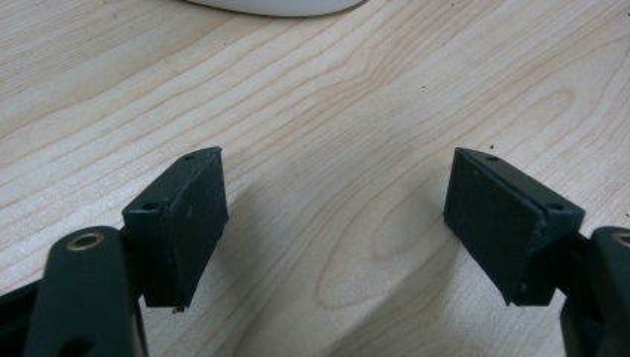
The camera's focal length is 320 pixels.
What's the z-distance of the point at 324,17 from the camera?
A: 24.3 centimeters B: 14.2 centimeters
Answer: B
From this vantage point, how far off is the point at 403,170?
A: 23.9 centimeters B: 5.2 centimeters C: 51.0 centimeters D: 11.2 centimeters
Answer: D
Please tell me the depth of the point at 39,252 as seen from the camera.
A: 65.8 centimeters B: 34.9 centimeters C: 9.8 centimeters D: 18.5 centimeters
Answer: C
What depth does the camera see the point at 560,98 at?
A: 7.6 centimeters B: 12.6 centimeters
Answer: B
